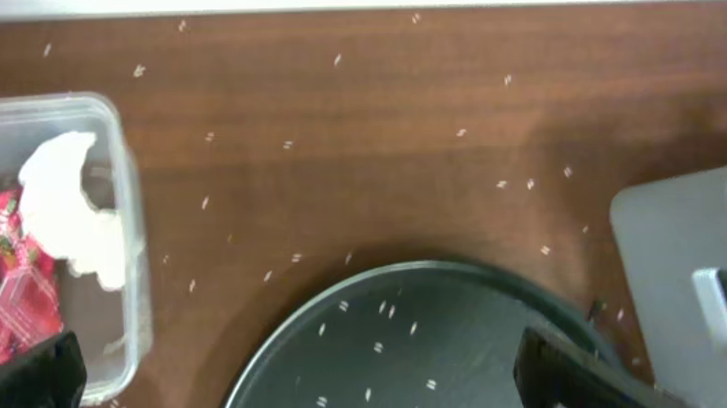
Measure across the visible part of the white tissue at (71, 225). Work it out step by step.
Physical size ≈ 10.1 cm
Edges: (46, 141), (85, 272)
Apparent size = √((85 - 46)² + (272 - 141)²) = 137 px
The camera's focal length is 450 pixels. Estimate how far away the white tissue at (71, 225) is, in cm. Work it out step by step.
Distance = focal length · physical size / apparent size = 450 · 10.1 / 137 = 33.2 cm
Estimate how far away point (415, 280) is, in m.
0.372
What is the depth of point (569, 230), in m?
0.402
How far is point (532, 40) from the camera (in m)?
0.445
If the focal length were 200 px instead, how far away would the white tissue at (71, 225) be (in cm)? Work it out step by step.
Distance = focal length · physical size / apparent size = 200 · 10.1 / 137 = 14.7 cm
